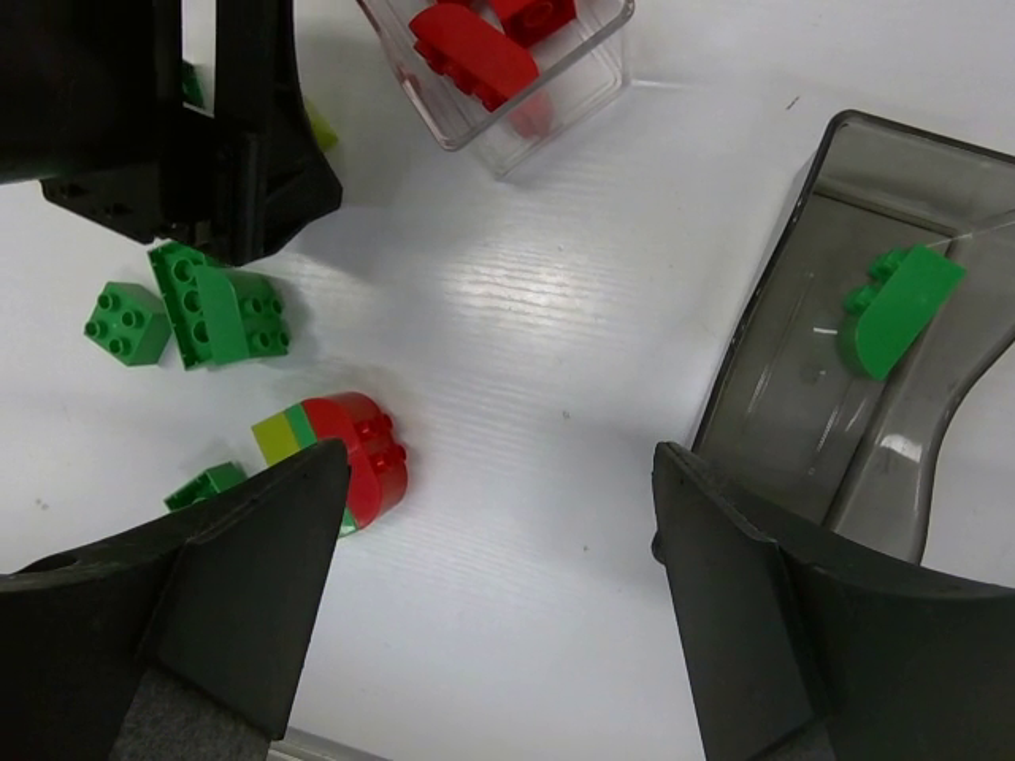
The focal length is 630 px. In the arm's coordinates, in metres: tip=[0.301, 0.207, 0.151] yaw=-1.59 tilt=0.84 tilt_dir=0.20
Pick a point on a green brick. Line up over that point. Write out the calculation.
Green brick: at (216, 474)
Where the gripper would land: (582, 403)
Offset right in the image ≈ -0.178 m
Offset up in the image ≈ -0.038 m
Image right, in the arm's axes = (cos(yaw), sin(yaw)) = (cos(-1.59), sin(-1.59)) = (-0.019, -1.000)
Image up, in the arm's axes = (-sin(yaw), cos(yaw)) = (1.000, -0.019)
Move = offset right × image right + offset up × image up = -0.178 × (-0.019, -1.000) + (-0.038) × (1.000, -0.019) = (-0.035, 0.179) m
Goal = tip + move = (0.301, 0.207) + (-0.035, 0.179) = (0.266, 0.386) m
Length of the move = √((-0.035)² + 0.179²) = 0.182 m
Lined up to begin with (within 0.02 m)? 0.182 ≥ 0.02, so no
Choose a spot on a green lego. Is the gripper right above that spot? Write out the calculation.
Green lego: at (890, 309)
Where the gripper would land: (582, 403)
Offset right in the image ≈ 0.115 m
Offset up in the image ≈ 0.039 m
Image right, in the arm's axes = (cos(yaw), sin(yaw)) = (cos(-1.59), sin(-1.59)) = (-0.019, -1.000)
Image up, in the arm's axes = (-sin(yaw), cos(yaw)) = (1.000, -0.019)
Move = offset right × image right + offset up × image up = 0.115 × (-0.019, -1.000) + 0.039 × (1.000, -0.019) = (0.037, -0.116) m
Goal = tip + move = (0.301, 0.207) + (0.037, -0.116) = (0.338, 0.091) m
Length of the move = √(0.037² + (-0.116)²) = 0.122 m
Lined up (within 0.02 m)? 0.122 ≥ 0.02, so no
